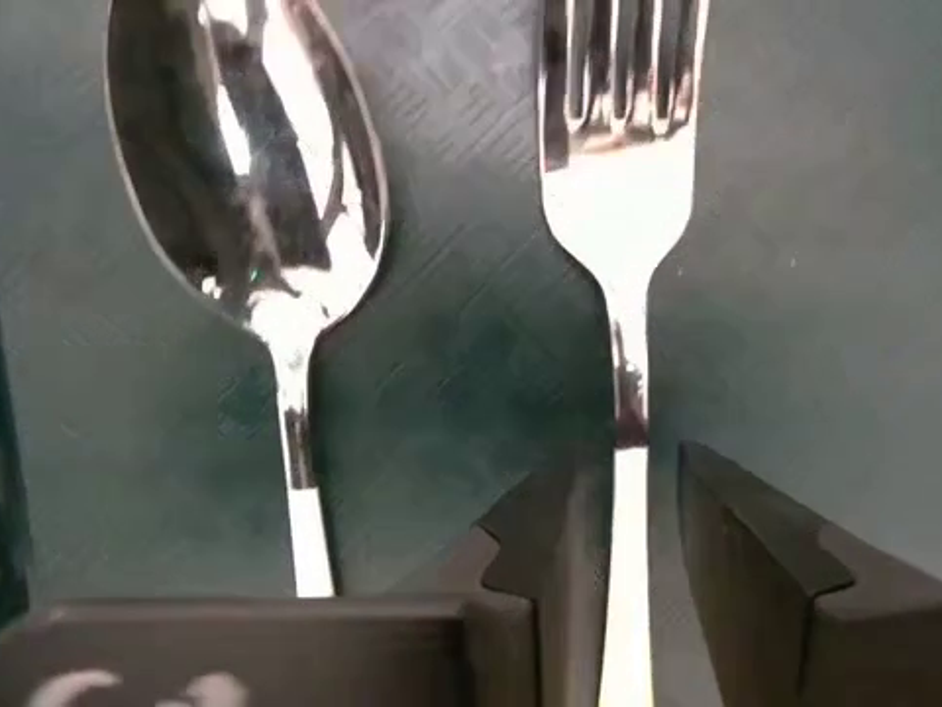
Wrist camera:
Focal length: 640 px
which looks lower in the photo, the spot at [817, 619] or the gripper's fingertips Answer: The spot at [817, 619] is lower in the photo.
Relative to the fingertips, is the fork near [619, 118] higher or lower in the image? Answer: In the image, the fork near [619, 118] appears higher than the fingertips.
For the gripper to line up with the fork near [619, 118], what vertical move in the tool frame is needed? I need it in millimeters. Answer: 57 millimetres up in the wrist view.
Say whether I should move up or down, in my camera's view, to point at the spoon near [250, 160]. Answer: Move up in the image.
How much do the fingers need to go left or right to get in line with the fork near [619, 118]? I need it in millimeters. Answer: Best guess: 2 millimetres to the left.
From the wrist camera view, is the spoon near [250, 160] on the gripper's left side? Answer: yes
